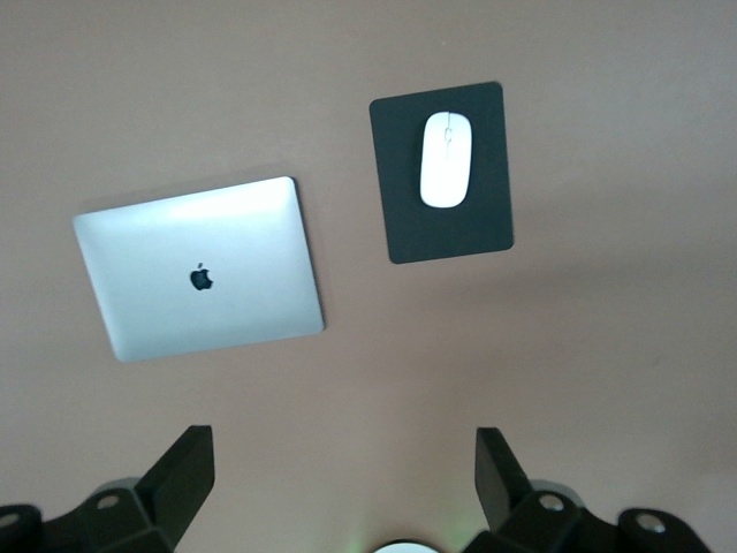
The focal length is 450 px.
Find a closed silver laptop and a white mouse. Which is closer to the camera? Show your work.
Closed silver laptop: pixel (203, 270), depth: about 59.9 cm
White mouse: pixel (446, 159), depth: about 53.9 cm
Comparison: 53.9 < 59.9
Answer: white mouse
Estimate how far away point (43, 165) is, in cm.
58.6
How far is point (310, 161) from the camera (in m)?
0.572
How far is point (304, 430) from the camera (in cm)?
65.9
